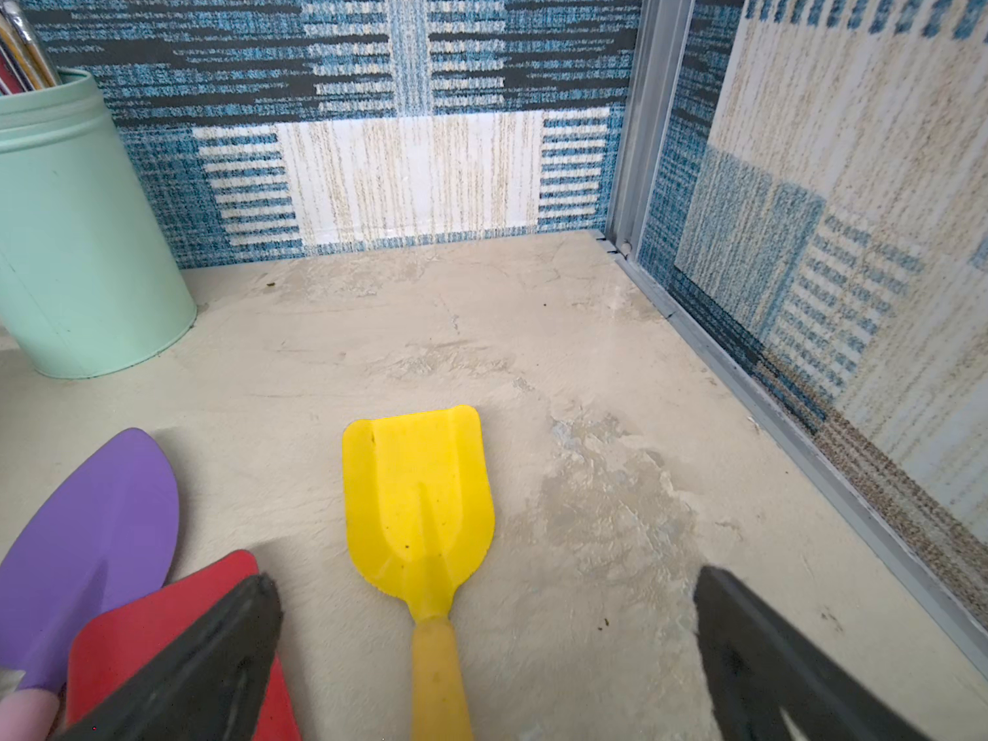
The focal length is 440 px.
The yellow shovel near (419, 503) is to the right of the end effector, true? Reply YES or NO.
NO
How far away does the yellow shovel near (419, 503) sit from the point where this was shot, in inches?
8.9 in, roughly.
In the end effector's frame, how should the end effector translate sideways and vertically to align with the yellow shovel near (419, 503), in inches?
It's 1.3 in left and 3.1 in down in the gripper's frame.
